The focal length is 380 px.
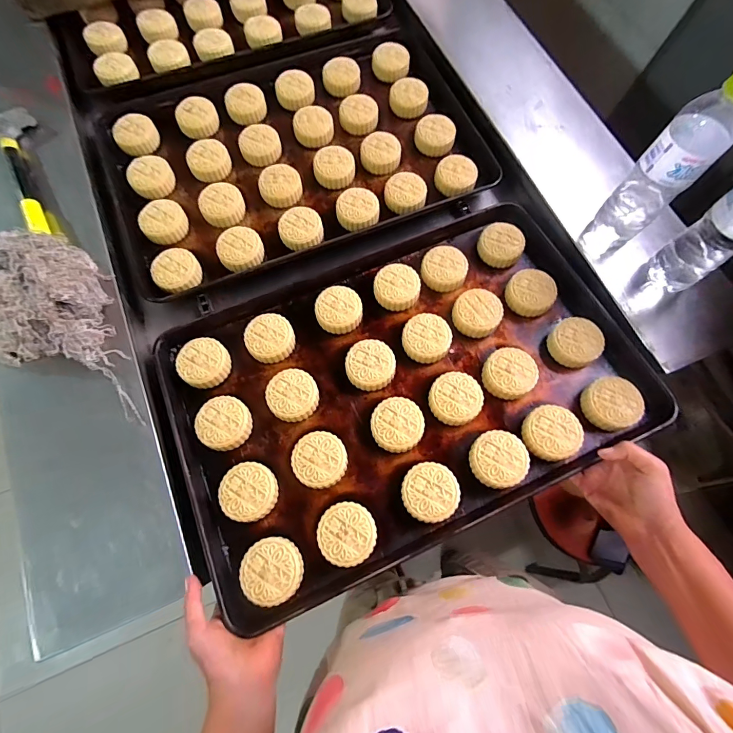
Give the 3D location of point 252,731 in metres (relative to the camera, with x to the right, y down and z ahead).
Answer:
(-0.101, 0.322, 0.338)

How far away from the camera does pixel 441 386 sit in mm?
503

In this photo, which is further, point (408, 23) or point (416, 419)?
point (408, 23)

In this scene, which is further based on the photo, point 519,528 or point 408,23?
point 519,528

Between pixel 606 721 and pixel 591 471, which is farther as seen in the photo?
pixel 591 471

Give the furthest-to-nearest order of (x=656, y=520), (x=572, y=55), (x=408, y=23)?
1. (x=572, y=55)
2. (x=408, y=23)
3. (x=656, y=520)

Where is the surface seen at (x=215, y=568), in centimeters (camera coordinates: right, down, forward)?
(-17.0, 22.9, 43.3)

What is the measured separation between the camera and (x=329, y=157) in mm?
632

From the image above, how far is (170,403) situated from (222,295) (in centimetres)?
18.8

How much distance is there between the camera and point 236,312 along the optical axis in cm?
57.2

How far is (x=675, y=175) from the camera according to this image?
1.453 feet

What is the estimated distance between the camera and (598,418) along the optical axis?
492 mm

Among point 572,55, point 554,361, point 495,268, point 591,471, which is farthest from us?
point 572,55

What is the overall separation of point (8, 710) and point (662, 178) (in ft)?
6.44

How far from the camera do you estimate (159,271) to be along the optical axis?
1.853ft

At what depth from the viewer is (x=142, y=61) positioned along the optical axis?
735mm

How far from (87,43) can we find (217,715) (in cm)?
105.3

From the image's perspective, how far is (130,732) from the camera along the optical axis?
48.97 inches

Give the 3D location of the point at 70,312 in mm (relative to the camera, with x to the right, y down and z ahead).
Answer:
(-392, -72, 508)

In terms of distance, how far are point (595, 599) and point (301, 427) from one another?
128.8cm

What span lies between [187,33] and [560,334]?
865 mm

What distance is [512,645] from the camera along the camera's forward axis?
0.26m

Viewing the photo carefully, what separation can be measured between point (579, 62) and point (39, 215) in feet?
5.00
